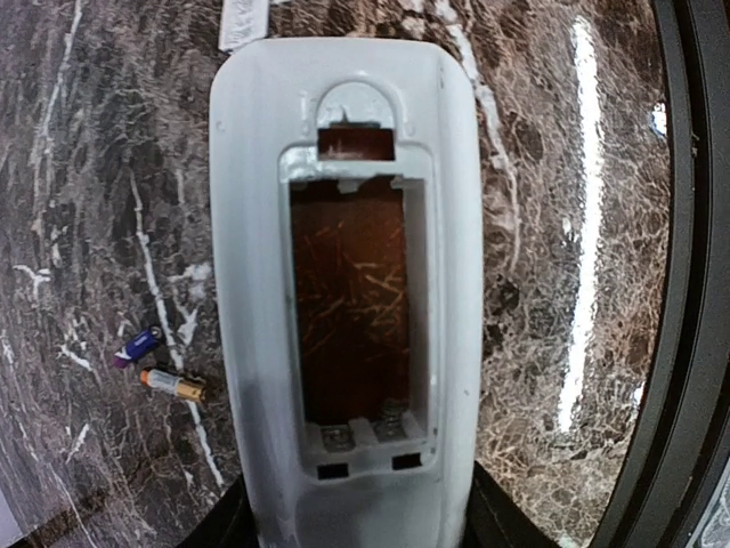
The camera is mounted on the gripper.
the point at (144, 340) vs the point at (400, 492) nearer:
The point at (400, 492).
far object the point at (657, 422) vs the point at (80, 192):
The point at (80, 192).
viewer distance to the point at (546, 104):
11.8 cm.
line length the point at (80, 192) to the point at (220, 93):
19.9 cm.
the point at (261, 388) distance from viewpoint:
6.5 cm.
depth reading for the point at (220, 93):
5.9 cm.
true distance the point at (546, 104) to the point at (657, 422):
13.1 cm.
